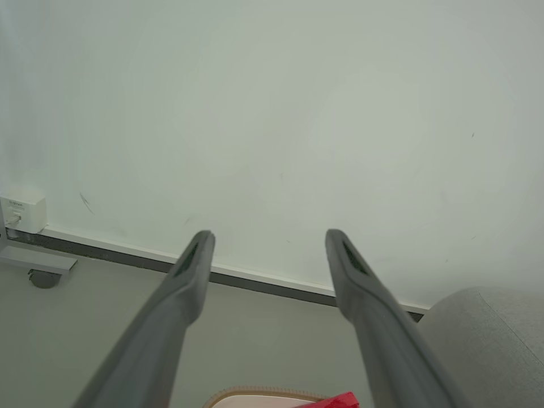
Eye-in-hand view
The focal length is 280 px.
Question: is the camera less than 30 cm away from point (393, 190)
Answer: no

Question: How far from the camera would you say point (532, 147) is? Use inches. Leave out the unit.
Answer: 26.6

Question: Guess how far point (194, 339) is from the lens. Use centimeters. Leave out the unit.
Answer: 63.6

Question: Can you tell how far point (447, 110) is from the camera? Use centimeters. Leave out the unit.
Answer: 63.3

